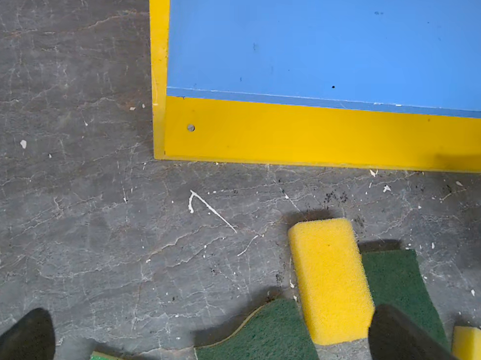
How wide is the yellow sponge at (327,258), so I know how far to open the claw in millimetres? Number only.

73

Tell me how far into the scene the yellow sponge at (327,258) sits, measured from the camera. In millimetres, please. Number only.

354

